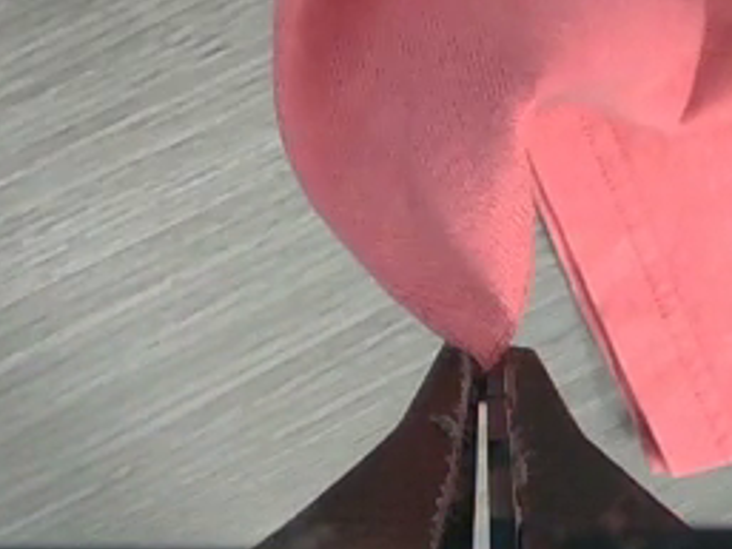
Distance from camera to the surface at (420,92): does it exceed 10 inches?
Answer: No
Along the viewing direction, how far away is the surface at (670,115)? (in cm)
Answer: 22.7 centimetres
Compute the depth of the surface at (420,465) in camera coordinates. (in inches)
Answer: 3.9 inches
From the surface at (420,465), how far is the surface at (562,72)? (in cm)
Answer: 9.2 centimetres
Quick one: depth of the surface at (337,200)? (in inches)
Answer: 6.1 inches
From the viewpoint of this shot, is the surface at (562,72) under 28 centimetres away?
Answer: Yes
